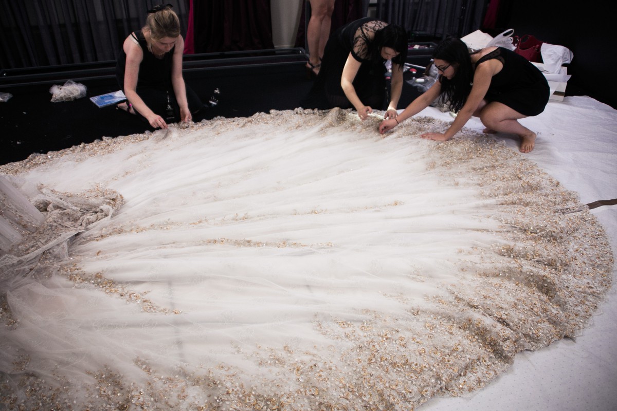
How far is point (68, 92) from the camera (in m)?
3.385
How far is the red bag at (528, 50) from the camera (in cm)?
350.1
